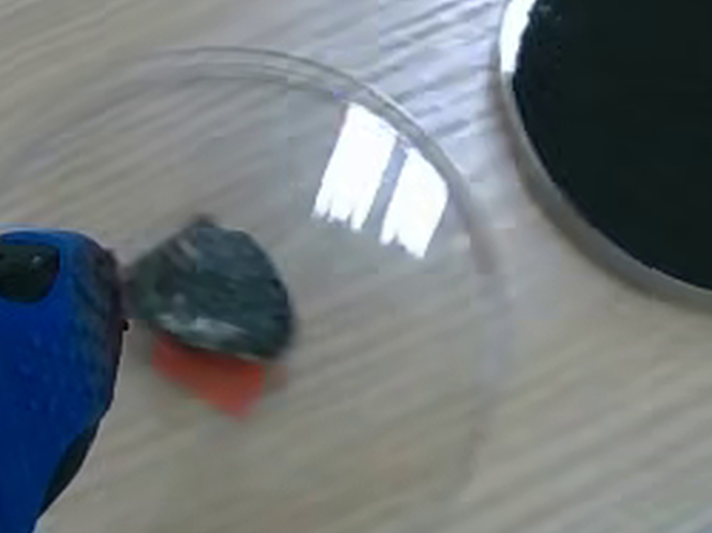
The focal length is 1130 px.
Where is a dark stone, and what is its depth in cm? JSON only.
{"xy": [206, 289], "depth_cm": 17.6}
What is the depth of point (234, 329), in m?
0.17
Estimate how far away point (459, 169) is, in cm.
19.8
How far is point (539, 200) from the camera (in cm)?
19.8
